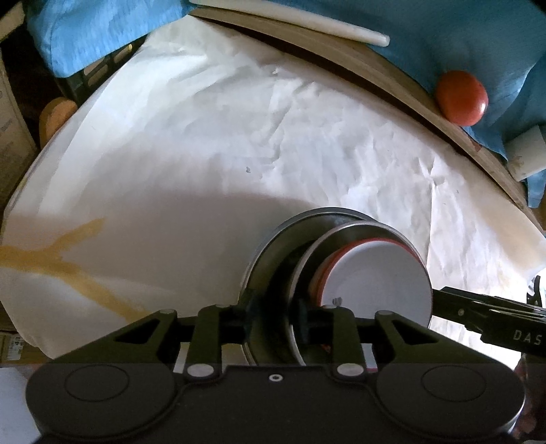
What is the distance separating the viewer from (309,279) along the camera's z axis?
0.16m

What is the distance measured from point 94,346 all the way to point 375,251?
0.518ft

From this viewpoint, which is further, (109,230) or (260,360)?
(109,230)

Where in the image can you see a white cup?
(526, 153)

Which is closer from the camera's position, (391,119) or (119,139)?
(119,139)

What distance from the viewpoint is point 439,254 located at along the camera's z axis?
0.871ft

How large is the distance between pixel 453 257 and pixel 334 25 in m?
0.31

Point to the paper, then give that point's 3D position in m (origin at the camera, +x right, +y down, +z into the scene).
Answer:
(204, 143), at (-0.066, -0.085, 0.220)

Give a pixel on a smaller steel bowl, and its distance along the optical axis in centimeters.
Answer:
(341, 230), 16.6 centimeters

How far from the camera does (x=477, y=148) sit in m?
0.25

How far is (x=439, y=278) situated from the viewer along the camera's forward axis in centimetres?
25.8

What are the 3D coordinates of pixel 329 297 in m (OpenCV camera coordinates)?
(0.032, 0.037, 0.149)

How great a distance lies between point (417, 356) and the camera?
0.06m

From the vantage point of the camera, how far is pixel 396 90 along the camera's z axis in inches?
9.09

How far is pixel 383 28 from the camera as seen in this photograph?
0.699ft

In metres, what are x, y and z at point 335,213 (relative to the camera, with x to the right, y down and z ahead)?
(0.046, -0.018, 0.194)

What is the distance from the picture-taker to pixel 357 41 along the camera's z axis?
0.23m

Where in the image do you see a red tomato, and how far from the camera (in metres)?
(460, 97), 0.201 metres

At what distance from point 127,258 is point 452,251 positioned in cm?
36.0

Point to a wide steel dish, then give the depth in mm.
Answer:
(269, 246), 177 mm

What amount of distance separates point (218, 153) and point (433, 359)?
0.22m

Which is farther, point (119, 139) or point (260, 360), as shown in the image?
point (119, 139)
